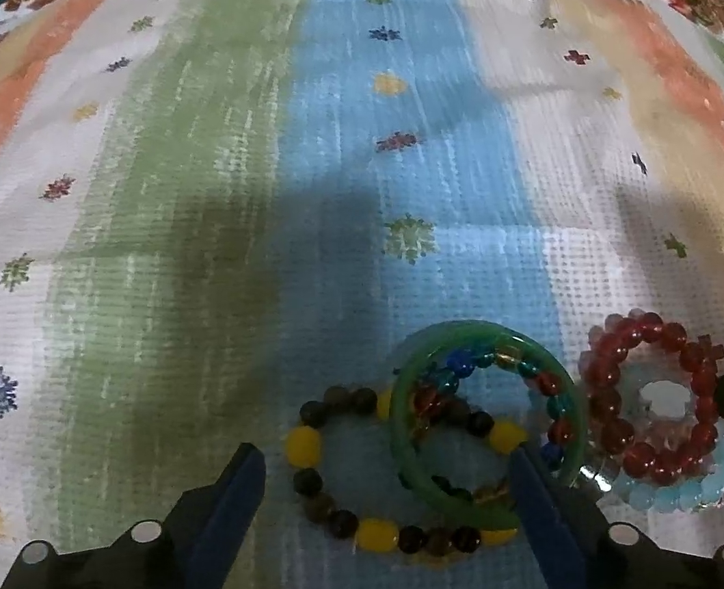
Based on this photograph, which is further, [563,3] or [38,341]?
[563,3]

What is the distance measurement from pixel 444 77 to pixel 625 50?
0.676 ft

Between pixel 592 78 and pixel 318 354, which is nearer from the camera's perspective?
pixel 318 354

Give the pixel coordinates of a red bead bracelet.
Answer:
(605,399)

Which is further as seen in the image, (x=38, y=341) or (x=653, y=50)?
(x=653, y=50)

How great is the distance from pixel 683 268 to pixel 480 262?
0.367ft

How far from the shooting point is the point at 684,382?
0.453 ft

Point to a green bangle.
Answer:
(483, 331)

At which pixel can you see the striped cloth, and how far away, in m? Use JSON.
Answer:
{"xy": [173, 201], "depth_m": 0.174}

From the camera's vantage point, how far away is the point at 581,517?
0.235 ft

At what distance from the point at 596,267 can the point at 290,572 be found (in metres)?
0.169

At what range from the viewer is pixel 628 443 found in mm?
120

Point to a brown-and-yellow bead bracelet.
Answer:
[305,446]

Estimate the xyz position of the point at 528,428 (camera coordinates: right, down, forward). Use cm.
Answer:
(5.9, 4.6, 13.4)

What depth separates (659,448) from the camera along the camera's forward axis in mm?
118

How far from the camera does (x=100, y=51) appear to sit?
23.9 cm

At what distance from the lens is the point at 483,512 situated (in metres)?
0.115

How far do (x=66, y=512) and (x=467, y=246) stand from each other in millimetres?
189

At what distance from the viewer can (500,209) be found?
0.568 feet

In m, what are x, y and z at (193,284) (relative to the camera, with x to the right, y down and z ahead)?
(-0.066, -0.005, 0.157)

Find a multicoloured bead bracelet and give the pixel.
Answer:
(547, 381)

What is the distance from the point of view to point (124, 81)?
0.714ft
